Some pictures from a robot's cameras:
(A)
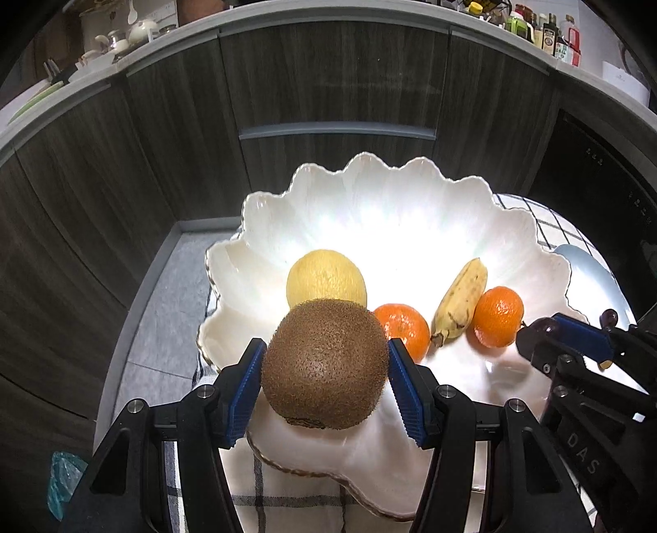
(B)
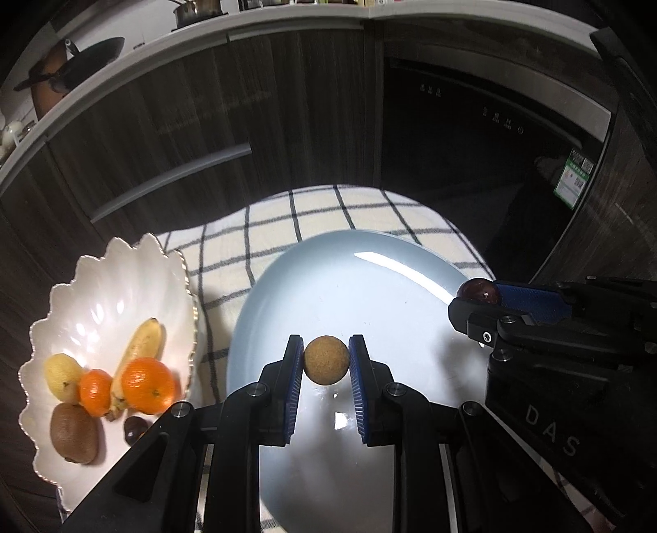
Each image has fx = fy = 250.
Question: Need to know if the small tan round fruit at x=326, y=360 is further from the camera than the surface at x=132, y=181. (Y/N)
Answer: N.

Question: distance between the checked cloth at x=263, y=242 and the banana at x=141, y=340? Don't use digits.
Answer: Seventeen centimetres.

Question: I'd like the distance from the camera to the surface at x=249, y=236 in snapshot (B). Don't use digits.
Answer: Twenty-nine centimetres.

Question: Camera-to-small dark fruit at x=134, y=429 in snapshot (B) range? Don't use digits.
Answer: Thirteen centimetres.

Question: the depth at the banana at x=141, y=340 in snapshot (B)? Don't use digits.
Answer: Eighteen centimetres.

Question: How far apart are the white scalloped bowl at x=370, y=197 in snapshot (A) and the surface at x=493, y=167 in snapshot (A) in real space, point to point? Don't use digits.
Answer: Seventy-three centimetres.

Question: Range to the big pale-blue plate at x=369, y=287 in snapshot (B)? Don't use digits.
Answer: Twenty-three centimetres.

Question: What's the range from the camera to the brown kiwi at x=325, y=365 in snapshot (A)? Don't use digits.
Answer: Nine centimetres.

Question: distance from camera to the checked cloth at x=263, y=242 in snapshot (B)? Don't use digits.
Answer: Twenty-nine centimetres.

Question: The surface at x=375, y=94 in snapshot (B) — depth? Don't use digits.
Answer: Sixty centimetres.

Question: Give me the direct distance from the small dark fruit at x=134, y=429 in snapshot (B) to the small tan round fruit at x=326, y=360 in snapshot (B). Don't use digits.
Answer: Eighteen centimetres.

